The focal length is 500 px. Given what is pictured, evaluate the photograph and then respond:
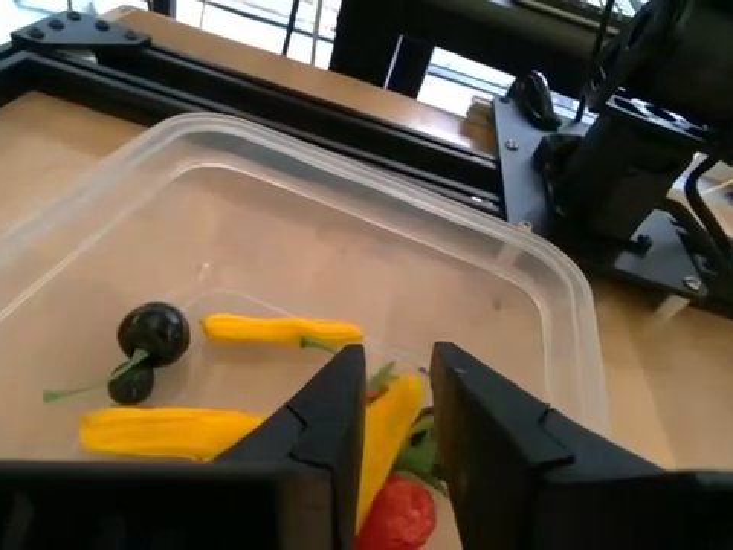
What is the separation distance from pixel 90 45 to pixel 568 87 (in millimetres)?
436

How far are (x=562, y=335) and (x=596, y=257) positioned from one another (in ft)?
0.451

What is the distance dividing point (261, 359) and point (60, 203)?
0.096 meters

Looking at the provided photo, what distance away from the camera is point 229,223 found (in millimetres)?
259

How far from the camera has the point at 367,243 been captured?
281 millimetres

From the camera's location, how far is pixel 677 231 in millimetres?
331

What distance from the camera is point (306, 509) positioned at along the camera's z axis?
0.041 metres

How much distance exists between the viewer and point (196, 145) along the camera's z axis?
0.188 metres

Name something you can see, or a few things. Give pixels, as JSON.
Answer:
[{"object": "red strawberry", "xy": [400, 517]}, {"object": "green stem", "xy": [419, 454]}]

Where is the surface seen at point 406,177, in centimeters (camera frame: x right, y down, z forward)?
(2.5, -6.1, 31.5)

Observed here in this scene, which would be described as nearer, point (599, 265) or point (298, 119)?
point (599, 265)

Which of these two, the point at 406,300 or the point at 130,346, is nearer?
the point at 130,346

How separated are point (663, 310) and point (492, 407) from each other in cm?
28.2

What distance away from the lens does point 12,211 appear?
22.2 centimetres

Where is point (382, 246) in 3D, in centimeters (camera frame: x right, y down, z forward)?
(0.9, -1.6, 28.4)

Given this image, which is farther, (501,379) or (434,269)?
(434,269)

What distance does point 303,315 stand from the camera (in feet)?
0.752

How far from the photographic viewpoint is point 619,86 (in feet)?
0.870
